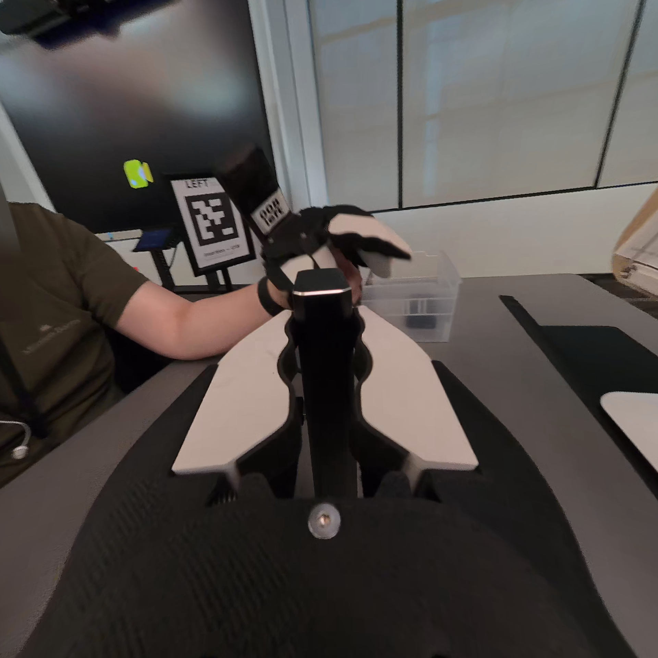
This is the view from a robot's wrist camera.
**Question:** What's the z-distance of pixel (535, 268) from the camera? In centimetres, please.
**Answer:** Roughly 255.4 centimetres.

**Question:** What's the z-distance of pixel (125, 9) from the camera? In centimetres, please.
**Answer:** Roughly 123.7 centimetres.

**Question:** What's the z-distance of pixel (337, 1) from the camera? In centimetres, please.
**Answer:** Roughly 217.5 centimetres.

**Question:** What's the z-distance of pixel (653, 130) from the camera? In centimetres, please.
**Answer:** Roughly 203.5 centimetres.

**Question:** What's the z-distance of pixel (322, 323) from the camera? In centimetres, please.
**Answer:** Roughly 11.2 centimetres.

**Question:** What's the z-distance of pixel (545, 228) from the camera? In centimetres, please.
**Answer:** Roughly 240.8 centimetres.

